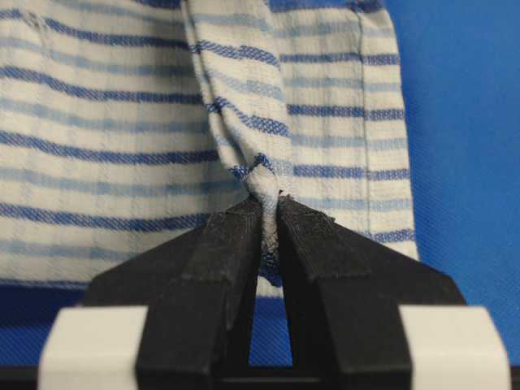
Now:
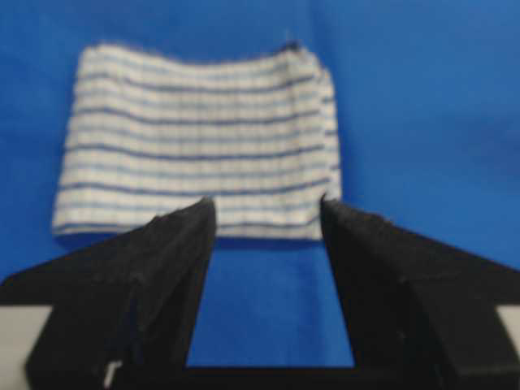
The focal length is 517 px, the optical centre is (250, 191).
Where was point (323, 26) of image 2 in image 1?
out of view
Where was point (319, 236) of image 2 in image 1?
hidden
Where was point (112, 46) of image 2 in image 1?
out of view
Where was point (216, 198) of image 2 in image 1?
hidden
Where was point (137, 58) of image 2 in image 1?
out of view
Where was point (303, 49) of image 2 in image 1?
out of view
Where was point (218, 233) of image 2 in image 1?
hidden
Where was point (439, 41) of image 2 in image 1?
out of view
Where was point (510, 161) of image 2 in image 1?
out of view
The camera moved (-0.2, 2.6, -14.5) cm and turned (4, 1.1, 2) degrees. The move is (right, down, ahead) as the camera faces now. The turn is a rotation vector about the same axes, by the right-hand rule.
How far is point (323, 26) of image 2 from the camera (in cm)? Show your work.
In image 1: out of view, so can't triangulate
Depth by eye: about 40.9 cm
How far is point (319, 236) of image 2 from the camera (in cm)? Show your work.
In image 1: hidden, so can't triangulate
Depth by eye: about 33.0 cm
